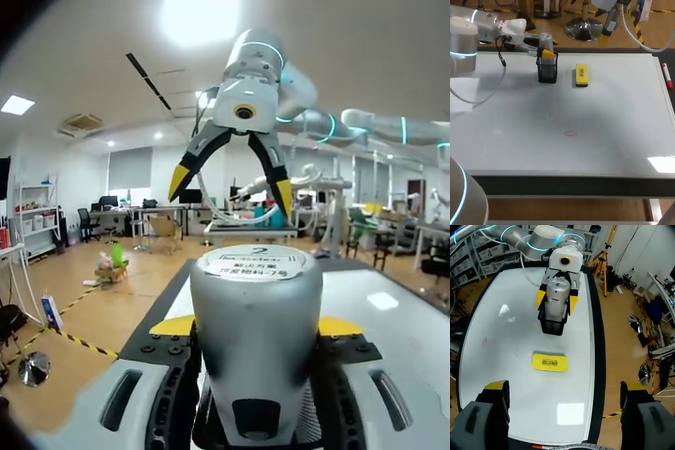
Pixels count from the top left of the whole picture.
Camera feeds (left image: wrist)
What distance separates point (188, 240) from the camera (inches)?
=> Roughly 184.5 inches
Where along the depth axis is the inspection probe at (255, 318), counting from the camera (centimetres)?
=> Roughly 5.7 centimetres
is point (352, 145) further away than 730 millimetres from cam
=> No
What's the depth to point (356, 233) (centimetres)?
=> Roughly 303.5 centimetres
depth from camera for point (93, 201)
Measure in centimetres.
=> Roughly 478.6 centimetres
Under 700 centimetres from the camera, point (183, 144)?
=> Yes
